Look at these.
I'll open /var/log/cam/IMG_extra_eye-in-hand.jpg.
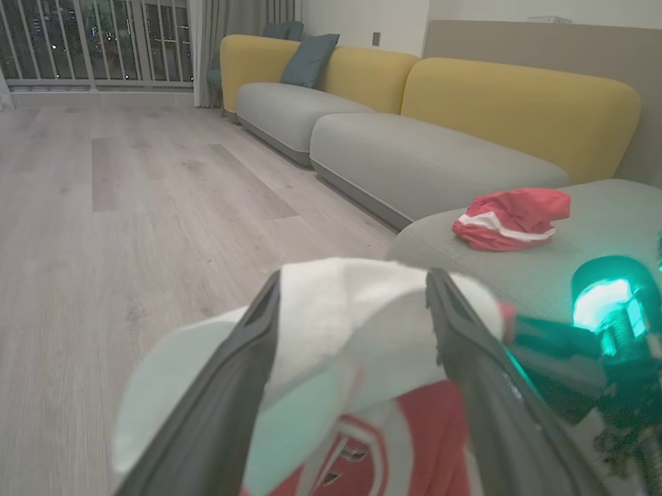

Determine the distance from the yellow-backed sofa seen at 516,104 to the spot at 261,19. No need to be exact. ~11 feet.
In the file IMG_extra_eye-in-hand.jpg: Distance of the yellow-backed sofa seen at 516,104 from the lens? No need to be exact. ~5 feet.
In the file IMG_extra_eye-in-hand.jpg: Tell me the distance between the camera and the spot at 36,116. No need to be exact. ~9 feet.
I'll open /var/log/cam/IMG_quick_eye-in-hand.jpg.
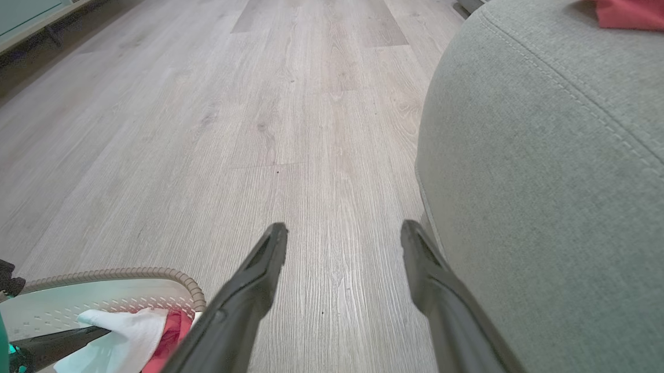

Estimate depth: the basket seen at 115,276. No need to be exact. ~1 foot.
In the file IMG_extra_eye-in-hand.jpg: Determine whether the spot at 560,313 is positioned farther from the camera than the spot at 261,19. No.
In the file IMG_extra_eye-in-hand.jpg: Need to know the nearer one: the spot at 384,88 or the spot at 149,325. The spot at 149,325.
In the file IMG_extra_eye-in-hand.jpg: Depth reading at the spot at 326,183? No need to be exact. ~6 feet.
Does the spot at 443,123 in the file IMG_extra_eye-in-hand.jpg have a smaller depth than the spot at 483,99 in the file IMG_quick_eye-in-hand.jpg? No.
